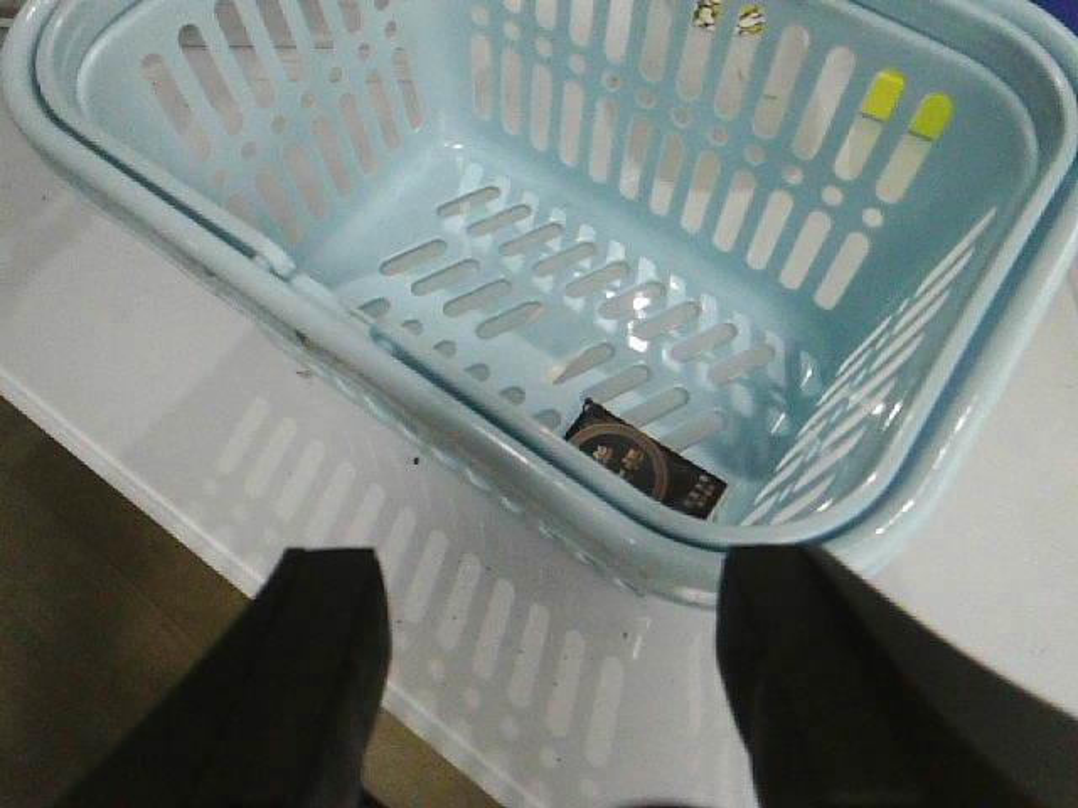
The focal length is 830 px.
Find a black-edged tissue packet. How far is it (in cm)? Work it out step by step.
Location: (615, 445)
Endpoints: (576, 420), (715, 505)
Size in pixels = sqrt((715 - 576)^2 + (505 - 420)^2) = 163 px
Actual size ≈ 7.1 cm
Depth = focal length * actual size / size in pixels = 830 * 7.1 / 163 = 36.2 cm
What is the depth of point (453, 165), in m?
0.476
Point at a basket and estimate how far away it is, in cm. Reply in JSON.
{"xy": [728, 223], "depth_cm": 40.7}
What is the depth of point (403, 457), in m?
0.405
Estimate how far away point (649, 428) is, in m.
0.403
